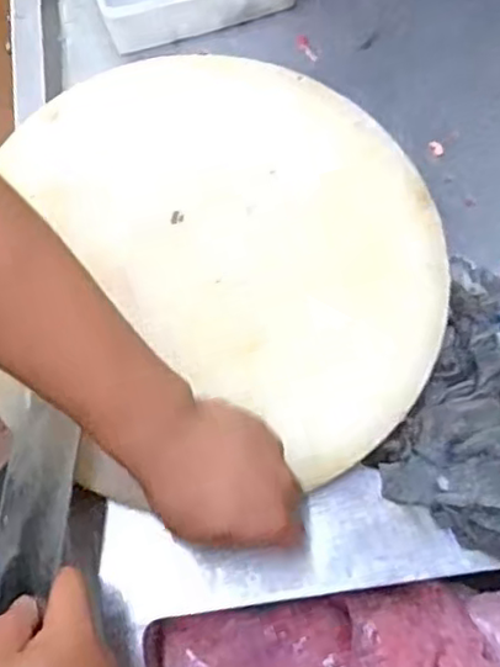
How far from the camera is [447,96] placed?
2.317ft

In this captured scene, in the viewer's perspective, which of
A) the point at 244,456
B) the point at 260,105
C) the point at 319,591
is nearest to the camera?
the point at 244,456

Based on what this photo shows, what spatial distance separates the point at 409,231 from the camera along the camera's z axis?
61.3 centimetres

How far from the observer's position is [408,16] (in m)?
0.734

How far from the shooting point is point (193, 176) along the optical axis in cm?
61.9

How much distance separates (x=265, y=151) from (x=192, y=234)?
98 millimetres

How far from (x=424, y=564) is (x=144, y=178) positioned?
376 millimetres

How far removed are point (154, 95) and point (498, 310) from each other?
34.2cm

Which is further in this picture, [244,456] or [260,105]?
[260,105]

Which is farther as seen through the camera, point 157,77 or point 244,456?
point 157,77

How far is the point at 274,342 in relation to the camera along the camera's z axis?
0.591m

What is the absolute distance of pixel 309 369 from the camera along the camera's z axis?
0.586 m

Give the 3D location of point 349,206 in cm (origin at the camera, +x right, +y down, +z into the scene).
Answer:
(8.3, -10.7, 62.0)

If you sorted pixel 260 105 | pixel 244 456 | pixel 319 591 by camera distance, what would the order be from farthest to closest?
pixel 260 105, pixel 319 591, pixel 244 456

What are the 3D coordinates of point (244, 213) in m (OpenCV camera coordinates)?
(-0.005, -0.100, 0.615)

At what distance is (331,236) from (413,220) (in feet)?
0.223

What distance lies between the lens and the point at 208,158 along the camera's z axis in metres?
0.623

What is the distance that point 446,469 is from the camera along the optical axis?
1.851ft

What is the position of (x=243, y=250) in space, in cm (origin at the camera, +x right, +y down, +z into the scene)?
(-0.6, -6.8, 60.7)

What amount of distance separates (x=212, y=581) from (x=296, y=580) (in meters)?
0.063

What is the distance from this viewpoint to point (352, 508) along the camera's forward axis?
59.4 centimetres

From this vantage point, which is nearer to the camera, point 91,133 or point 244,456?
point 244,456

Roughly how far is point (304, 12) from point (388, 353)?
0.377 m
